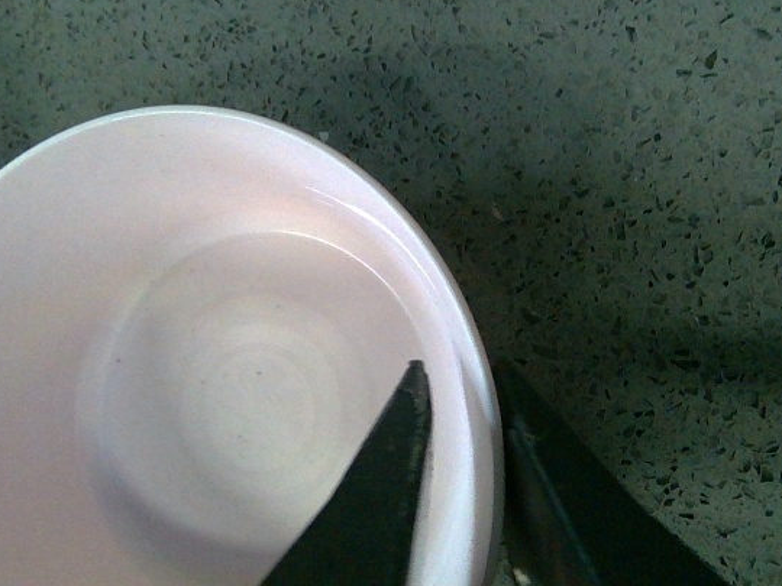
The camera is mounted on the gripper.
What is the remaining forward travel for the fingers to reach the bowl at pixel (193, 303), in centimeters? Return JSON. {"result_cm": 4.0}
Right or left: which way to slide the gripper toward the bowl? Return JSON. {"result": "left"}
